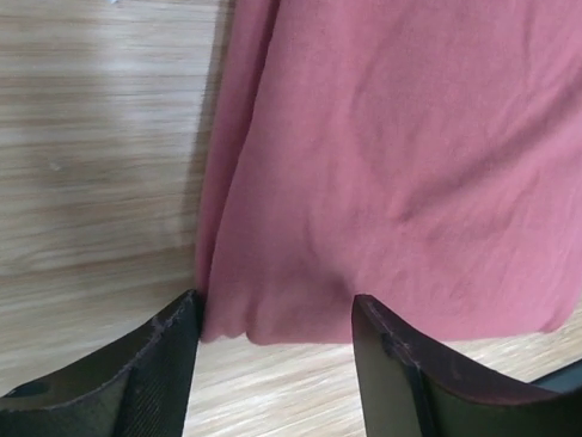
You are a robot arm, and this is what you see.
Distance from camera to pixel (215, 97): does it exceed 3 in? Yep
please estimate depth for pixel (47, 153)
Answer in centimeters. 11.7 cm
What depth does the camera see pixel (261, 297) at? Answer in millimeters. 152 mm
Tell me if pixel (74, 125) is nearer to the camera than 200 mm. Yep
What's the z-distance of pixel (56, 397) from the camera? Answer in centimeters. 6.7 cm
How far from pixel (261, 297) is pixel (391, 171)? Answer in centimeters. 6.4 cm
